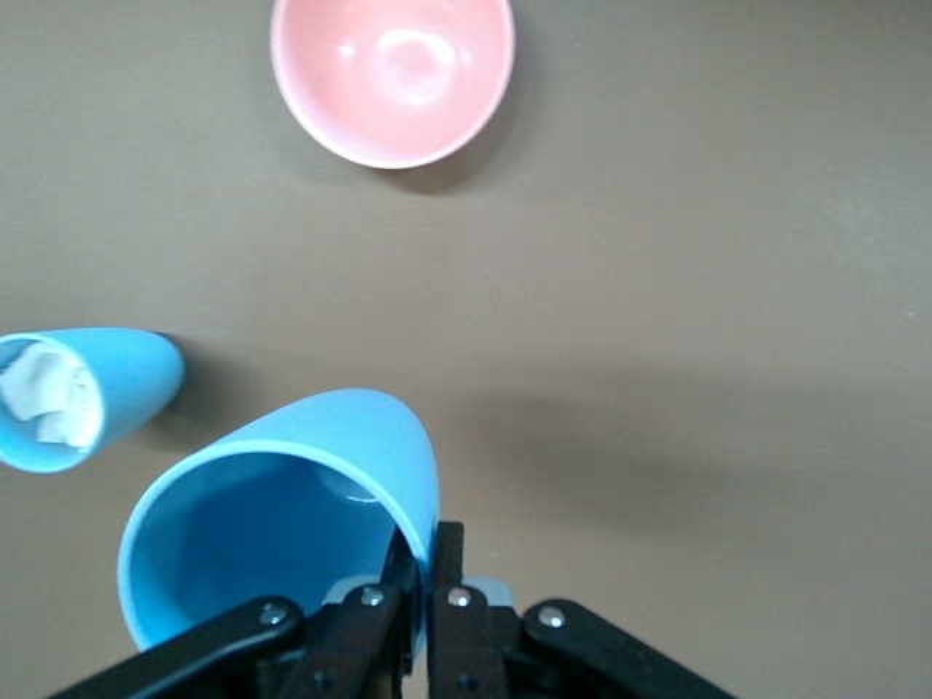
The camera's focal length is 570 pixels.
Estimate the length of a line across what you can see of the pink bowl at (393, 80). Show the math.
Actual size ≈ 12.8 cm
Edge pixels: (278, 84), (506, 84)
Size in pixels = 506 - 278 = 228 px
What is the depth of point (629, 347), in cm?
39.2
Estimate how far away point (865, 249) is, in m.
0.375
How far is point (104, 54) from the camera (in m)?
0.370
